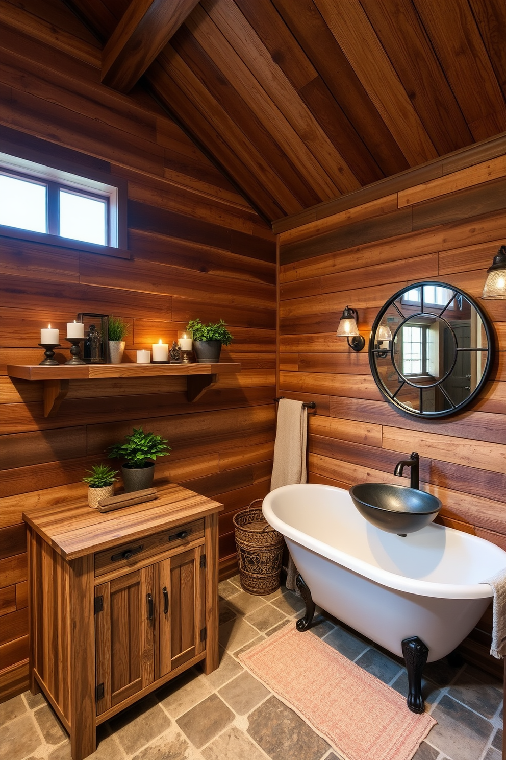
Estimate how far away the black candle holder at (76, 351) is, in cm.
180.5
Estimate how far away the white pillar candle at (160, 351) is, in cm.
213.3
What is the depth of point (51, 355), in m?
1.741
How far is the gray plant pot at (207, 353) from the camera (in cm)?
227.9
